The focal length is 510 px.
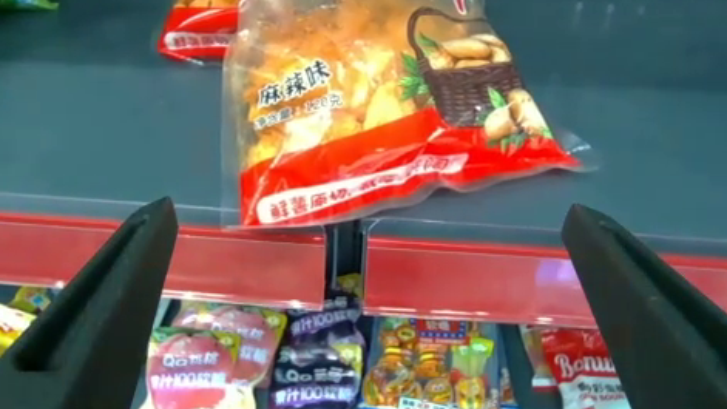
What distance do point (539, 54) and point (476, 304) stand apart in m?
0.207

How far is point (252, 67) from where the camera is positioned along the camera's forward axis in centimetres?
23.9

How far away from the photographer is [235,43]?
24.8 centimetres

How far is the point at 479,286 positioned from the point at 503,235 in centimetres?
2.7

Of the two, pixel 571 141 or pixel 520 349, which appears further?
pixel 520 349

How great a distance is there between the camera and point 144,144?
291mm

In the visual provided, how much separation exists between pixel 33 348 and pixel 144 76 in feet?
1.006

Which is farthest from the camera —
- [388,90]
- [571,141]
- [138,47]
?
[138,47]

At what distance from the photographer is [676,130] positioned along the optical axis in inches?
12.29

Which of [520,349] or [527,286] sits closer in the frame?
[527,286]

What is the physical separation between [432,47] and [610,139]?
129 millimetres

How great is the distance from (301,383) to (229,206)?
369 mm

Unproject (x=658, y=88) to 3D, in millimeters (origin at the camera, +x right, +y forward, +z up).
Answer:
(193, 345, 76)

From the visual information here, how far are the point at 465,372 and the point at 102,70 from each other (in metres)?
0.454

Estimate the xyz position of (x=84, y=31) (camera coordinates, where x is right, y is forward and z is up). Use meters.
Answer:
(-0.217, 0.384, 0.134)

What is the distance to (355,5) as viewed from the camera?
0.246 meters

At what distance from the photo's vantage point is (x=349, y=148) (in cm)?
22.7

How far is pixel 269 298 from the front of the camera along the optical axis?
252mm

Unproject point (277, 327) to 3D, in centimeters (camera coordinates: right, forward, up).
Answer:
(-10.4, 58.8, -14.8)

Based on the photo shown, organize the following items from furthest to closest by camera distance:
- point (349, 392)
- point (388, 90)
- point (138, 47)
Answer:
1. point (349, 392)
2. point (138, 47)
3. point (388, 90)

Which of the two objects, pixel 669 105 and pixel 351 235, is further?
pixel 669 105

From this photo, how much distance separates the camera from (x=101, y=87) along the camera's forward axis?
33.3 centimetres

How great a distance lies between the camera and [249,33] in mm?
244
